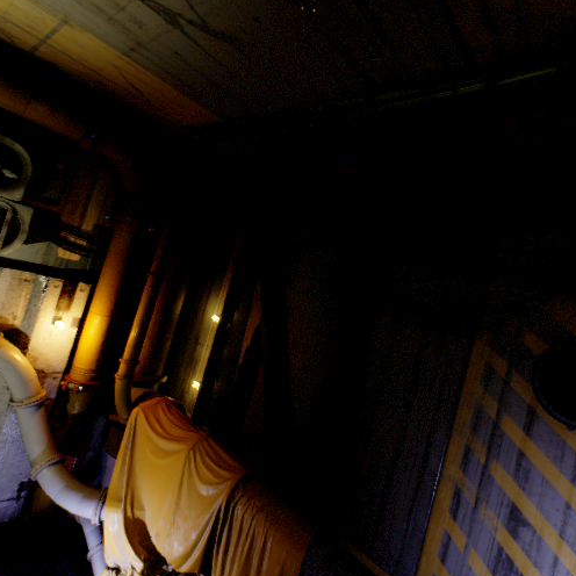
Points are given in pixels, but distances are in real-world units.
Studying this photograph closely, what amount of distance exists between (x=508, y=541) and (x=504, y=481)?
0.56m

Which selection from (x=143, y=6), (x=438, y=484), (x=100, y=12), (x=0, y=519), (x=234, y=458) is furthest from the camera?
(x=0, y=519)

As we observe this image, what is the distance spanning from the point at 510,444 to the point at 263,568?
302 cm

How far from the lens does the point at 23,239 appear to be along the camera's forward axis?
559cm

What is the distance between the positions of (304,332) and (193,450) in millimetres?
2327

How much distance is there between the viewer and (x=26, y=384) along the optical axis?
5.92m

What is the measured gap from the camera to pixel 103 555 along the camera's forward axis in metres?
5.82

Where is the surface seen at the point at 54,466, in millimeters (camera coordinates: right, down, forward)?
(-3511, 2660, 5916)

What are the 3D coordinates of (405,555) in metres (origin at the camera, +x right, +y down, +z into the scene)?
(1.39, 3.11, 4.51)

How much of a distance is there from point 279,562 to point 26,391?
14.7 ft

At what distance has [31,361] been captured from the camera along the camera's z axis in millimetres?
6212

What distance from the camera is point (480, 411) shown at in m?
4.22

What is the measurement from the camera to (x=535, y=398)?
12.8ft

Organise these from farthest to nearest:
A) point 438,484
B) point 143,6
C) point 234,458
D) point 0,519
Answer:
1. point 0,519
2. point 234,458
3. point 438,484
4. point 143,6

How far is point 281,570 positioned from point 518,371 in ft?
10.9

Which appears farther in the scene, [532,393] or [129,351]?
[129,351]

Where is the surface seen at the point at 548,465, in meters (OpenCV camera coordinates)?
(2.61, 1.76, 3.74)

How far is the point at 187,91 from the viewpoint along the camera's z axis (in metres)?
5.04

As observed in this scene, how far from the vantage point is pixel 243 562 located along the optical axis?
4512mm

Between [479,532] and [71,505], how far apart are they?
215 inches

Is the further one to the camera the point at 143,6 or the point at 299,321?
the point at 299,321

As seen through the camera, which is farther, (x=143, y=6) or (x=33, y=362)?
(x=33, y=362)

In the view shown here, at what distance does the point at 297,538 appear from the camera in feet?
13.6
